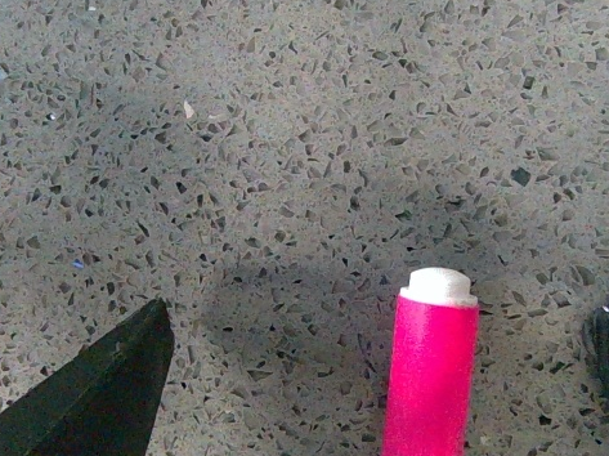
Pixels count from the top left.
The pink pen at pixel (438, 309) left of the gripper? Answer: No.
